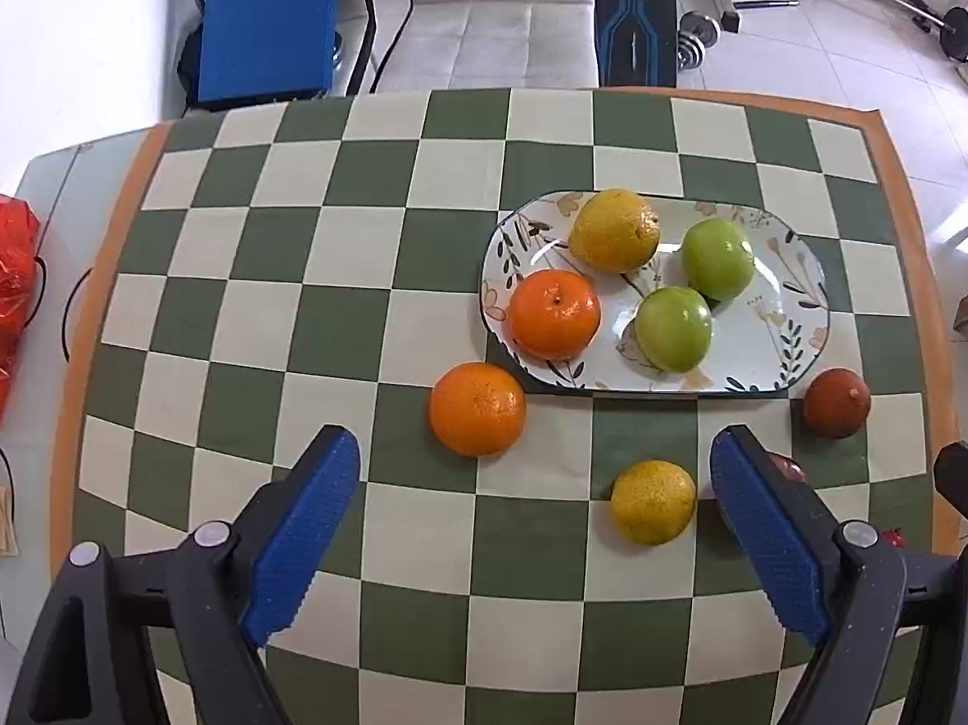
> Looking at the picture, what's the actual width of the orange located at <475, 408>? (in cm) Answer in JSON.
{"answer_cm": 6.1}
> Distance from camera: which is greater, the floral plate or the orange located at <475, 408>? Answer in JSON.
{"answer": "floral plate"}
